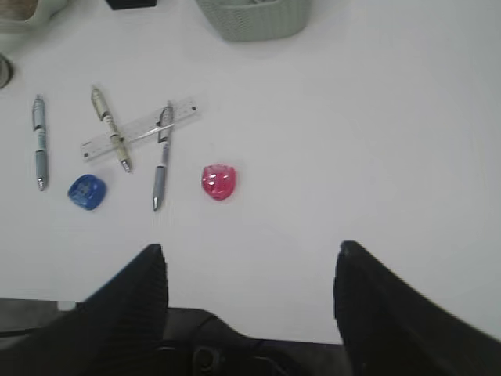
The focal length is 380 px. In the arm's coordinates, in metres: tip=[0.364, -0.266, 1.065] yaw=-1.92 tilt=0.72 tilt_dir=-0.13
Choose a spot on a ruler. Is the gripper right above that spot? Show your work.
Ruler: at (138, 129)
Going straight down, the gripper lands at: (294, 272)
Gap right in the image ≈ -0.193 m
Gap up in the image ≈ 0.180 m
Image right, in the arm's axes = (cos(yaw), sin(yaw)) = (cos(-1.92), sin(-1.92)) = (-0.342, -0.940)
Image up, in the arm's axes = (-sin(yaw), cos(yaw)) = (0.940, -0.342)
Move = gap right · image right + gap up · image up = -0.193 · (-0.342, -0.940) + 0.180 · (0.940, -0.342) = (0.235, 0.120) m
Goal = tip + move = (0.364, -0.266) + (0.235, 0.120) = (0.599, -0.146) m
Distance to move = √(0.235² + 0.120²) = 0.264 m
Lined up (within 0.02 m)? 0.264 ≥ 0.02, so no
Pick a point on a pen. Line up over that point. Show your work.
Pen: at (105, 117)
Going straight down, the gripper lands at: (294, 272)
Gap right in the image ≈ -0.240 m
Gap up in the image ≈ 0.201 m
Image right, in the arm's axes = (cos(yaw), sin(yaw)) = (cos(-1.92), sin(-1.92)) = (-0.342, -0.940)
Image up, in the arm's axes = (-sin(yaw), cos(yaw)) = (0.940, -0.342)
Move = gap right · image right + gap up · image up = -0.240 · (-0.342, -0.940) + 0.201 · (0.940, -0.342) = (0.271, 0.157) m
Goal = tip + move = (0.364, -0.266) + (0.271, 0.157) = (0.635, -0.109) m
Distance to move = √(0.271² + 0.157²) = 0.313 m
Lined up before moving (within 0.02 m)? 0.313 ≥ 0.02, so no
